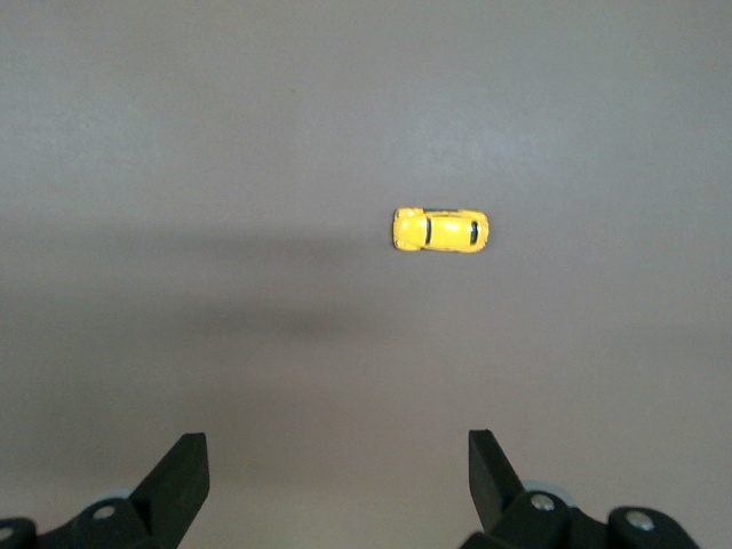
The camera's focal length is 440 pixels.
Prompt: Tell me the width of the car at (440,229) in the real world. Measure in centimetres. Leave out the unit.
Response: 4.3

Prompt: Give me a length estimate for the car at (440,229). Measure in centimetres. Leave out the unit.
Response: 10.5

